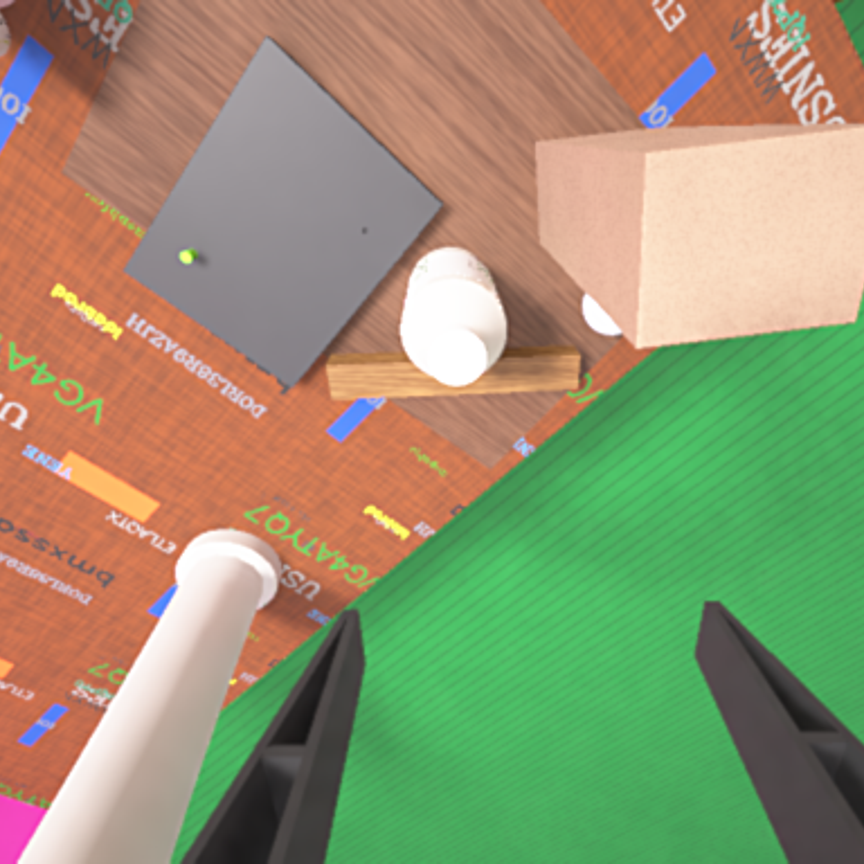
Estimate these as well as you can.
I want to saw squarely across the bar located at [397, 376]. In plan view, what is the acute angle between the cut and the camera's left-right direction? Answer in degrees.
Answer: 85°.
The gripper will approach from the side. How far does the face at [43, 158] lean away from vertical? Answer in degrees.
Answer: 90°.
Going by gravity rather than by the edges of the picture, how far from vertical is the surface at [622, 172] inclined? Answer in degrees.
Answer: 0°.
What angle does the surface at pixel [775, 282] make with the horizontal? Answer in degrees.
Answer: 0°.
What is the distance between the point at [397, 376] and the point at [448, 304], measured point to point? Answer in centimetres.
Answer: 12.5cm.
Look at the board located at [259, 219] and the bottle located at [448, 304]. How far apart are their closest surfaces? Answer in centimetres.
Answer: 1.3cm.
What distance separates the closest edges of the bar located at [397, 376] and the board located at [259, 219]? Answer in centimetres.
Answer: 0.7cm.
